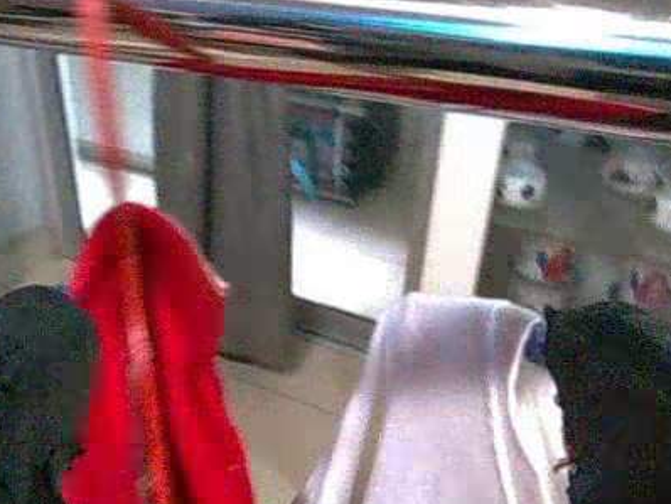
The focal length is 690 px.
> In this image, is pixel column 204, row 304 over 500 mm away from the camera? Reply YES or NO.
NO
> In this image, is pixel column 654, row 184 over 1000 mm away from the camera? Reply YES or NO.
NO
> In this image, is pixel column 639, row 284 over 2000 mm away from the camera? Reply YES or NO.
NO
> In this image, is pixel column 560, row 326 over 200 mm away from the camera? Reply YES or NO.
NO
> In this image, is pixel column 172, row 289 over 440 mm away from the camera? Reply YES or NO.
NO
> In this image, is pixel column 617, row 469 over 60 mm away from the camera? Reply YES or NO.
YES
